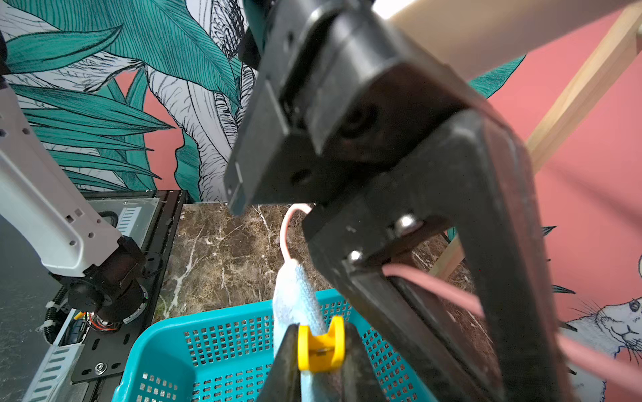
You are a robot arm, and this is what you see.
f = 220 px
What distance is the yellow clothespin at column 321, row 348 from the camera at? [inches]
3.3 inches.
